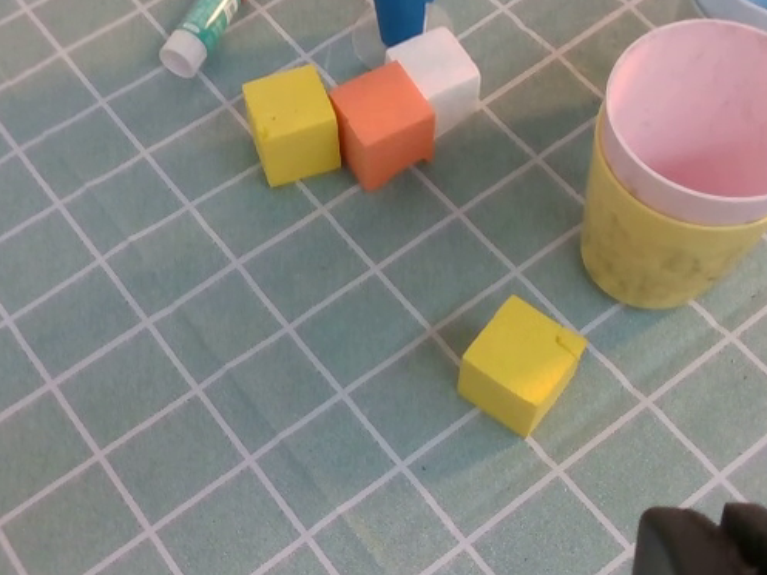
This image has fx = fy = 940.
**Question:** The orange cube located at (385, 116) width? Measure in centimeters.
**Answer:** 4.3 centimeters

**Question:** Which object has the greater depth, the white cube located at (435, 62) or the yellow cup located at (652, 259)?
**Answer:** the white cube

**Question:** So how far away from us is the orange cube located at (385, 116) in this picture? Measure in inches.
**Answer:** 16.2 inches

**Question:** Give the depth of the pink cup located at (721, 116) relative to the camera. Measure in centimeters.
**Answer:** 36.6 centimeters

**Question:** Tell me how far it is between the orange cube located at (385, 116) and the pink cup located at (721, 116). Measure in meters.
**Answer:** 0.137 meters

